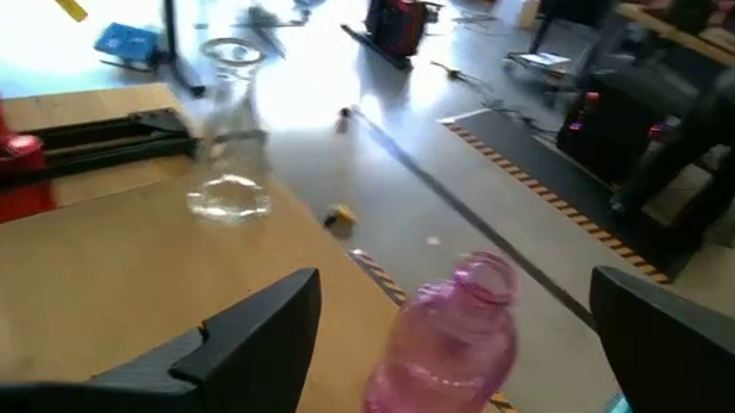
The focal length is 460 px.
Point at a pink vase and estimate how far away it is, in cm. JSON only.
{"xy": [440, 374], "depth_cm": 20.7}
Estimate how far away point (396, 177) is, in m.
2.151
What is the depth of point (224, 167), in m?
0.332
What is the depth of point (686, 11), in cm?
233.6
